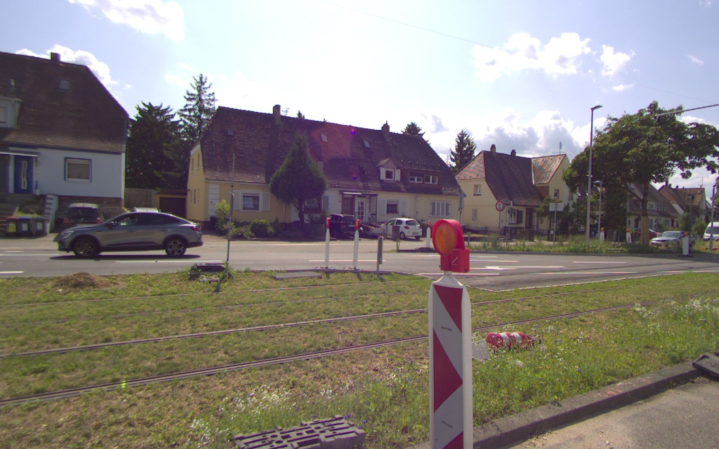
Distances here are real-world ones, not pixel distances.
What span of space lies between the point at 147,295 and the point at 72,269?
4070mm

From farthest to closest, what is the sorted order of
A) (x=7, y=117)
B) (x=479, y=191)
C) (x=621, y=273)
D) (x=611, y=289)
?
(x=479, y=191) > (x=7, y=117) > (x=621, y=273) > (x=611, y=289)

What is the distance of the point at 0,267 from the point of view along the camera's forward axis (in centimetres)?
1034

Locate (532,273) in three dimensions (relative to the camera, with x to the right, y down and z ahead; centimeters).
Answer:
(549, 151, 1314)

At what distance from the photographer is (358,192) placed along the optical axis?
34.2 m

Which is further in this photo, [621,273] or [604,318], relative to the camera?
[621,273]

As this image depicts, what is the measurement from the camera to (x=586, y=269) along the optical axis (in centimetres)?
1530

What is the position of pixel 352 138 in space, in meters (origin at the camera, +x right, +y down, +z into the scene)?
(-0.67, -7.59, 37.88)

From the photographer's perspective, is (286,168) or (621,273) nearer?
(621,273)

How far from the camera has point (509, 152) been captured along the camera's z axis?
165 ft

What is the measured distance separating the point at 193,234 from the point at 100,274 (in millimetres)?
5479

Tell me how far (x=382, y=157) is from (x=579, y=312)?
2973 centimetres

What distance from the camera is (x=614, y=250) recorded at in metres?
25.3

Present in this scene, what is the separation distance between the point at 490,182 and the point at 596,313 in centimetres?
3776

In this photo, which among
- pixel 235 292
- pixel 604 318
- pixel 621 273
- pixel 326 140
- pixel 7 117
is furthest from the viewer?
pixel 326 140

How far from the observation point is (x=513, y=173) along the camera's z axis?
47.9 metres

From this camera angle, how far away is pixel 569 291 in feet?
33.2

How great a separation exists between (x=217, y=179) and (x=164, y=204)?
42.7 feet

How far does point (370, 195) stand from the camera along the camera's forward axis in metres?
34.7

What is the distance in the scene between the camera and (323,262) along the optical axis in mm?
12167

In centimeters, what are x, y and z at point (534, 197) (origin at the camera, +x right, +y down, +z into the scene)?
(1980, -295, 4682)

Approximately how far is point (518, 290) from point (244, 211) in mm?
23247

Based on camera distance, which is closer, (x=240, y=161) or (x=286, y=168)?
(x=286, y=168)
